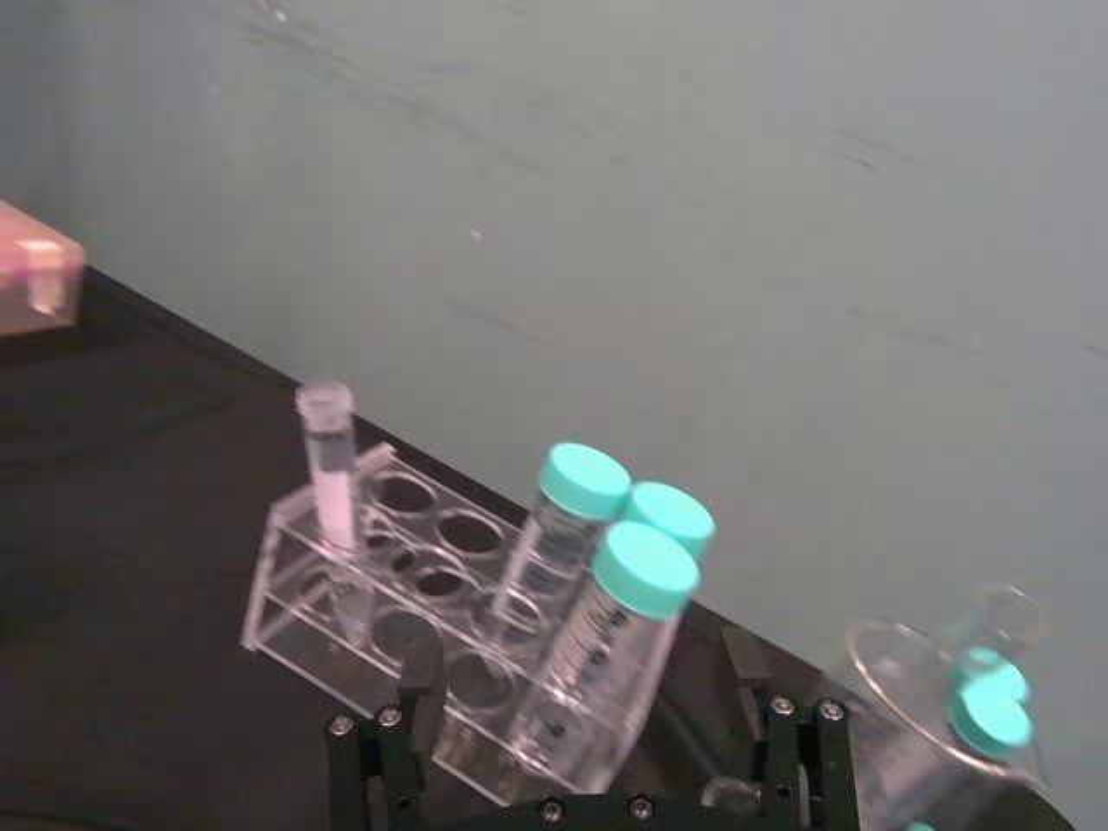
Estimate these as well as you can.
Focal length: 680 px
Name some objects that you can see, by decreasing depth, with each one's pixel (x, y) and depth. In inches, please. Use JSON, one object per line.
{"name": "pink box", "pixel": [42, 270], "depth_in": 15.9}
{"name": "clear plastic test tube", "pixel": [665, 508], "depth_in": 10.2}
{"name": "clear plastic test tube", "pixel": [582, 489], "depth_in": 9.9}
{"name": "clear plastic test tube", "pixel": [584, 698], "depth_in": 9.5}
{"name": "clear plastic test tube", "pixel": [326, 409], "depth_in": 9.5}
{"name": "clear glass beaker", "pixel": [909, 760], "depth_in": 9.2}
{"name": "clear plastic test tube", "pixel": [946, 771], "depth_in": 8.9}

